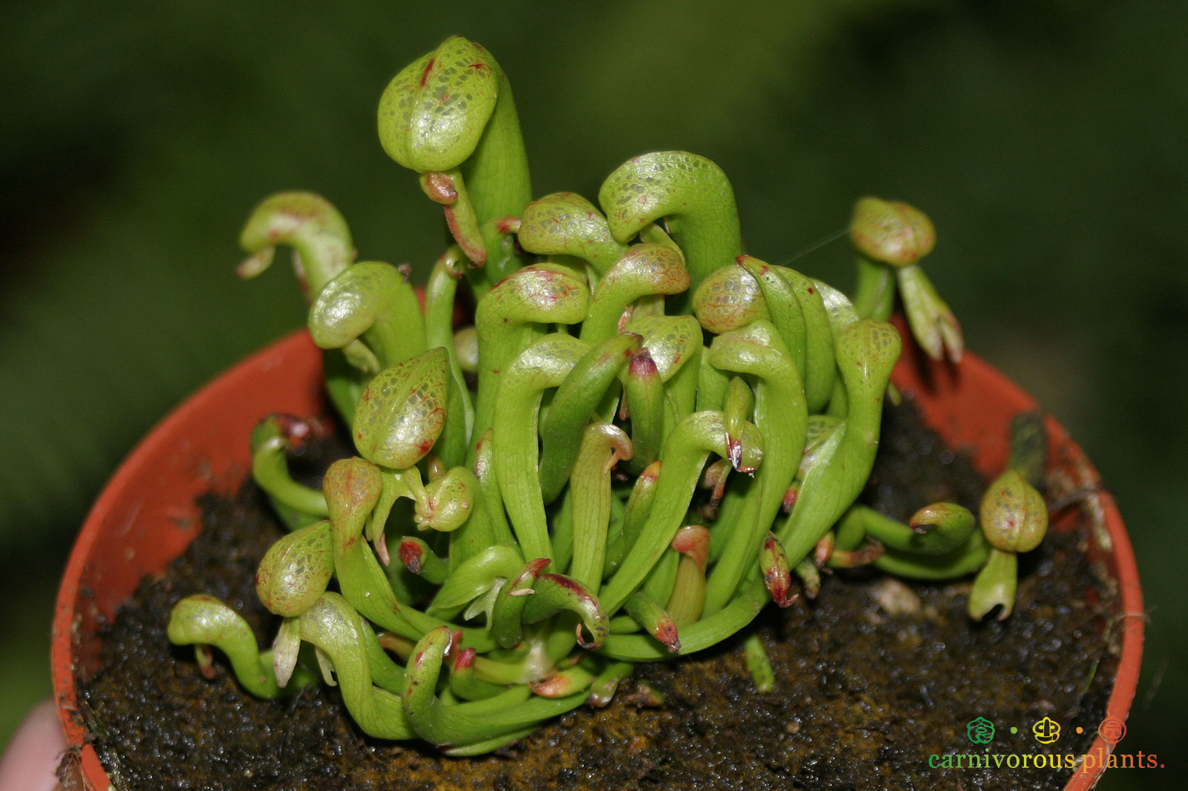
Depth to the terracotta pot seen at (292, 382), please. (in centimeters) Around 12.4 cm.
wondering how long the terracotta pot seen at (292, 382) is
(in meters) About 0.086 m.
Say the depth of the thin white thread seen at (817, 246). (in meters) The depth is 0.104 m.
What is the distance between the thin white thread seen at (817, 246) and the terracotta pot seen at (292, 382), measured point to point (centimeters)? Looks like 4.9 cm.
